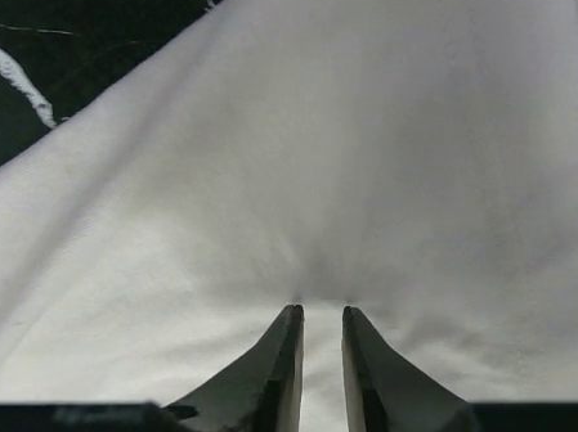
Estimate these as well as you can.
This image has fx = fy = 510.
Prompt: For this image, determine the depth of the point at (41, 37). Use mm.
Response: I'd estimate 142 millimetres.

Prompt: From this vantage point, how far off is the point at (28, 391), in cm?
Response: The depth is 19.6 centimetres.

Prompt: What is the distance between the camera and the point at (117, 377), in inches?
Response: It's about 7.4 inches away.

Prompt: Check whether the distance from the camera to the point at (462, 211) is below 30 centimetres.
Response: Yes.

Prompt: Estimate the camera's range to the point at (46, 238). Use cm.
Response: 16.1 centimetres or so.

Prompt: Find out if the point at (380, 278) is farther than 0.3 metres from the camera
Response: No.

